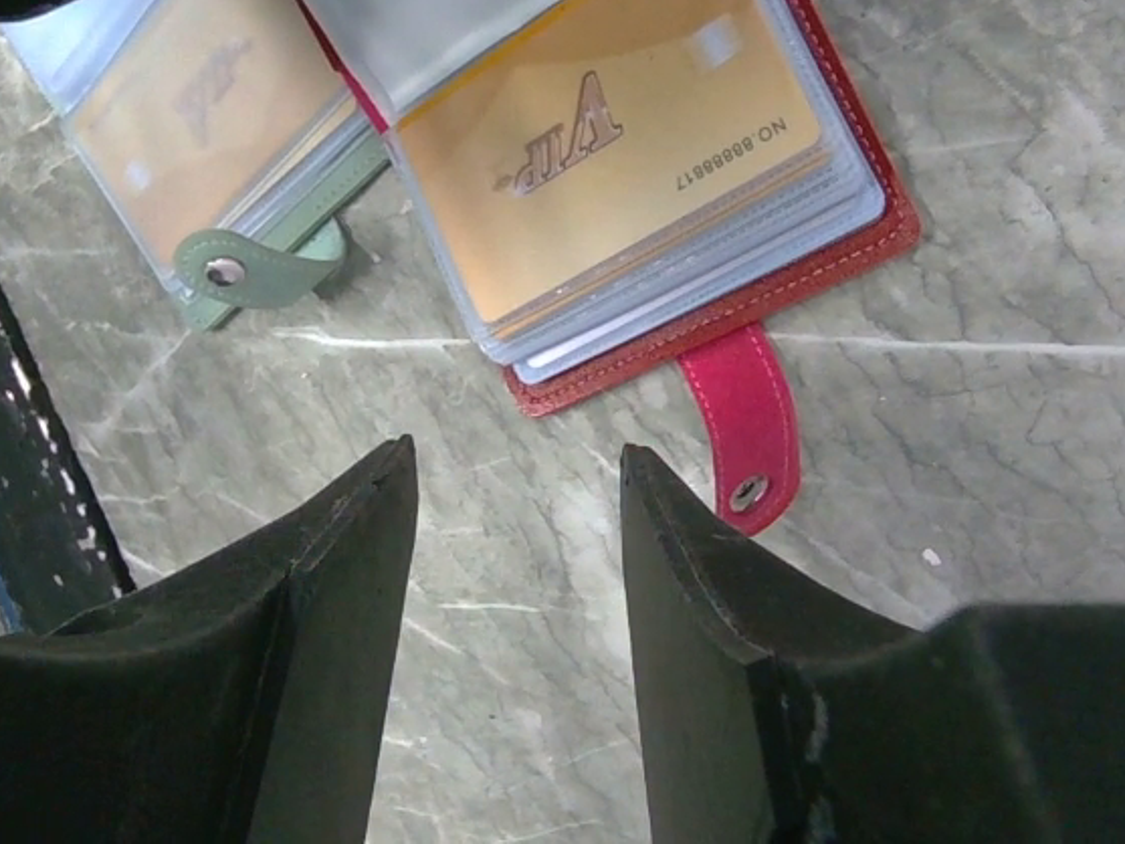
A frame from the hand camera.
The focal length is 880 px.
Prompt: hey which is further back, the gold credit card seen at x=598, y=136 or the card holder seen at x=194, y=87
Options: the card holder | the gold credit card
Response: the card holder

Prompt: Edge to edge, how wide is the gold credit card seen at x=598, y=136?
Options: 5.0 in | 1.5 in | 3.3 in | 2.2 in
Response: 2.2 in

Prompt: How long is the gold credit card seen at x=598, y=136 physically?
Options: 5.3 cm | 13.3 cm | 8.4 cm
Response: 8.4 cm

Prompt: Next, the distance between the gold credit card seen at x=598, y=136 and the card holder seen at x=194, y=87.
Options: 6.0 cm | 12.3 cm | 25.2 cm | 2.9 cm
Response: 12.3 cm

